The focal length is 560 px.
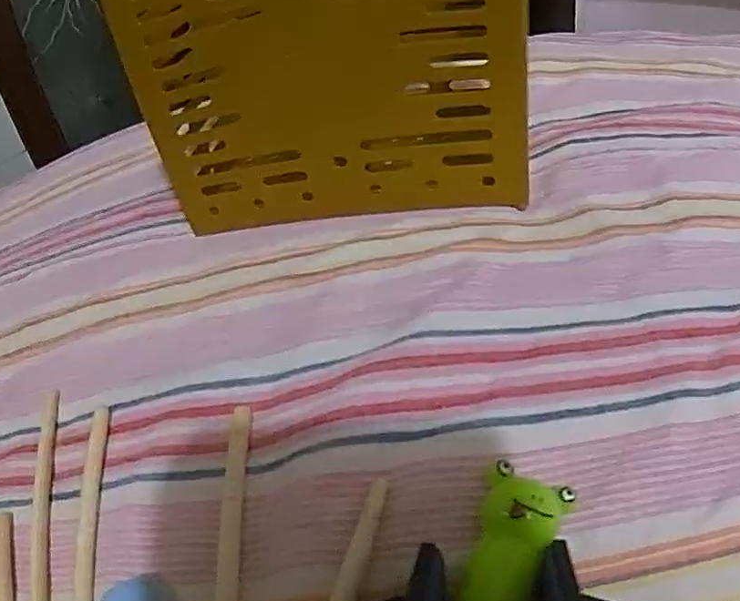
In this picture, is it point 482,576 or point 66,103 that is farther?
point 66,103

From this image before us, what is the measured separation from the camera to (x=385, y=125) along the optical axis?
20.7cm

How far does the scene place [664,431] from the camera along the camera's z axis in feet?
0.422

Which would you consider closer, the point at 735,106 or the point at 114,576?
the point at 114,576

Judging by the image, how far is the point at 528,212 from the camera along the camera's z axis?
0.211m

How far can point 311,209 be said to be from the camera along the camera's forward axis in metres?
0.238

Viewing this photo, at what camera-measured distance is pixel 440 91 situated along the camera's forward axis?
19.4cm

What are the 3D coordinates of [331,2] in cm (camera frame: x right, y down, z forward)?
(-1.8, -10.3, 17.5)

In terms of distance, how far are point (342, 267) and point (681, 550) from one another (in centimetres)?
14.6

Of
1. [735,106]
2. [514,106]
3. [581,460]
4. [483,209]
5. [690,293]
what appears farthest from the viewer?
[735,106]

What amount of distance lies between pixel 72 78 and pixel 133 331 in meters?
1.615

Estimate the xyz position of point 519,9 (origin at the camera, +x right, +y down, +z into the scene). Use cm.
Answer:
(4.4, -10.1, 16.8)

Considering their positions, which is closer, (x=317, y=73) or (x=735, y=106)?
(x=317, y=73)

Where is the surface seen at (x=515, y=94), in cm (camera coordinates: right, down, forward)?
(4.9, -7.7, 19.0)

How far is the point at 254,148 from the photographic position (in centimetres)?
22.1

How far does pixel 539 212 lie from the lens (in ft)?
0.684

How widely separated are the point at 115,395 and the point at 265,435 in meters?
0.069

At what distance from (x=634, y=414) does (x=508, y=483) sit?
0.141 ft

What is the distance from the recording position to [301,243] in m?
0.226

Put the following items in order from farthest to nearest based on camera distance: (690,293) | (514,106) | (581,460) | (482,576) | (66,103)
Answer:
(66,103)
(514,106)
(690,293)
(581,460)
(482,576)

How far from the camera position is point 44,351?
21.8 cm

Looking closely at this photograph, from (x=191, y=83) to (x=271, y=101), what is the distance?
0.110ft

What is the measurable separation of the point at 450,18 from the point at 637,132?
12.0cm
